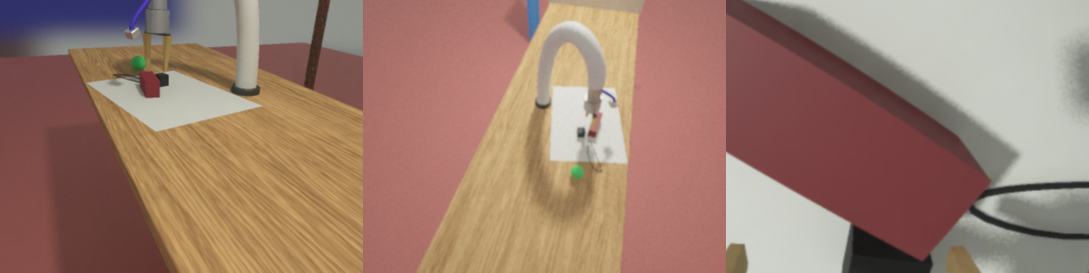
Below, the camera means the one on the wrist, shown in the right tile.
Of the spot at (990, 171) and the block at (813, 123), which lies nearer to the camera?
block at (813, 123)

Please estimate how far the spot at (1063, 212) lies from the block at (813, 123). Answer in inches.
6.3

I'd like the distance from the camera to the spot at (735, 167). Answer in inches.
6.8

